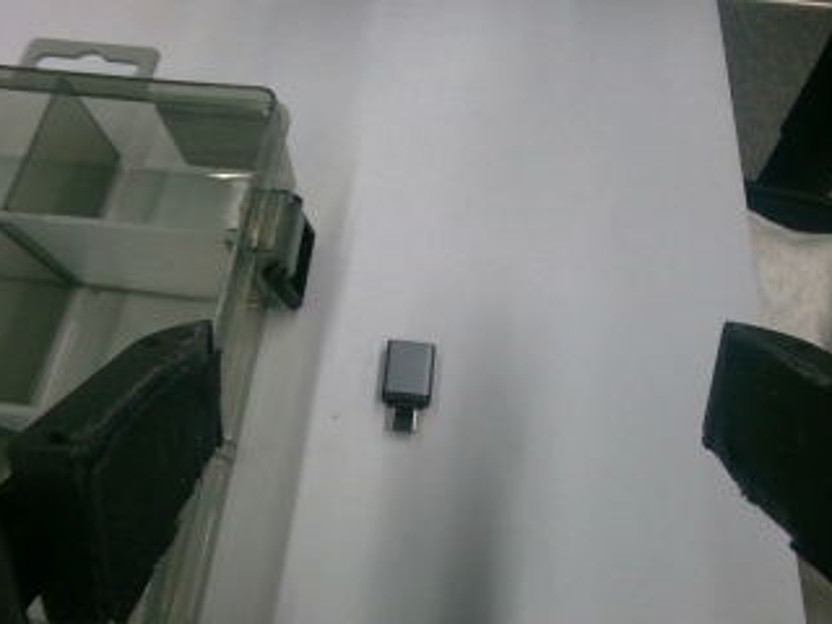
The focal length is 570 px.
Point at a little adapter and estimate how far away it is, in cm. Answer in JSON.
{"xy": [412, 357], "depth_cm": 16.7}
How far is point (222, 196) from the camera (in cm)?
19.5
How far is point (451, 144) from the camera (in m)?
0.21
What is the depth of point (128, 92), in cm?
16.7
